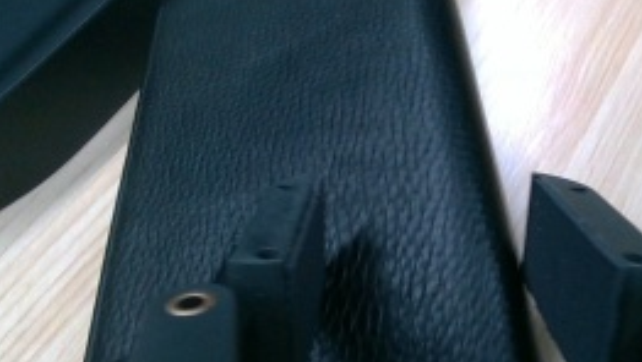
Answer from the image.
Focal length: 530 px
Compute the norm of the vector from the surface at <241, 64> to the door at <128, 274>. Not in this picture.
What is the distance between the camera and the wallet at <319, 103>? 0.125 m.
